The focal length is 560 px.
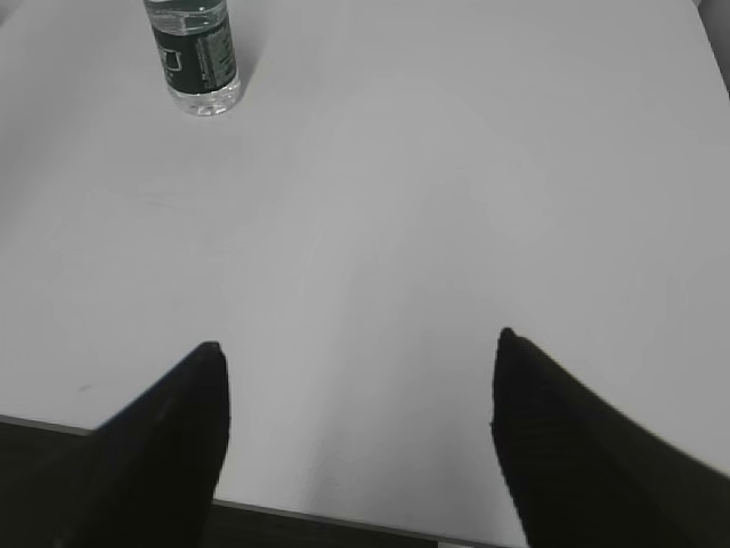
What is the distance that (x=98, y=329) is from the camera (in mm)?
364

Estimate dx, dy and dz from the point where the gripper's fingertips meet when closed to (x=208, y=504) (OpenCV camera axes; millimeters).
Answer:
(-29, 22, -16)

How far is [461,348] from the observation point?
0.371 meters

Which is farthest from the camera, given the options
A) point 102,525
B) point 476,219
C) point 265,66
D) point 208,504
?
point 265,66

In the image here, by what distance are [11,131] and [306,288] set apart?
278 millimetres

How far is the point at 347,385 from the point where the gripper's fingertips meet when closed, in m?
0.239

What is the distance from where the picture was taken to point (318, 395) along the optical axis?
1.141 ft

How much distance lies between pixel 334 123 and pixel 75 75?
0.752 feet

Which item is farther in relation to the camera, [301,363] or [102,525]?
[301,363]

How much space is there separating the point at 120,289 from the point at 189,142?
0.140 meters

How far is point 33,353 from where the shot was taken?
13.90 inches

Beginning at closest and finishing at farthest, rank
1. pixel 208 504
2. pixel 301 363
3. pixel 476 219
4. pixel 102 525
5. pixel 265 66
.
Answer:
pixel 102 525, pixel 208 504, pixel 301 363, pixel 476 219, pixel 265 66

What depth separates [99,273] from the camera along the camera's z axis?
0.387m

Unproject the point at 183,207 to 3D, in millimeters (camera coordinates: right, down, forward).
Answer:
(-139, -34, 422)

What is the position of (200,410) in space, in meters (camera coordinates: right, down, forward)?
(-0.030, 0.028, 0.099)

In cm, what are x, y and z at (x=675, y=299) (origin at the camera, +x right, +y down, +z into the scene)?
(21.9, 3.3, 40.1)

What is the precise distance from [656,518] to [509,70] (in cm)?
52.4

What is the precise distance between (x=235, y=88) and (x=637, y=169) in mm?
340

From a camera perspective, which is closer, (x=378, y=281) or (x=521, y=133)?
(x=378, y=281)

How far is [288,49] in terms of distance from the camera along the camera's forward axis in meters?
0.528

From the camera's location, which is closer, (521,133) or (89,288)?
(89,288)

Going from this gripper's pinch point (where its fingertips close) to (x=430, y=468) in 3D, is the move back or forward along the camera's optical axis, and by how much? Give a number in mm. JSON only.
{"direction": "forward", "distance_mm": 206}

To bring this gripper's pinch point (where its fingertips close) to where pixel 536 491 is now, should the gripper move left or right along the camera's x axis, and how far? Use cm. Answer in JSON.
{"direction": "right", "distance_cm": 3.0}

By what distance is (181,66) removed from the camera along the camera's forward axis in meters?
0.417

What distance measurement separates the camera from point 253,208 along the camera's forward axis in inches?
16.74

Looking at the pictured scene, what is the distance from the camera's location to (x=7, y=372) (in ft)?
1.132

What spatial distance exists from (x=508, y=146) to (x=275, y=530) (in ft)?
1.117
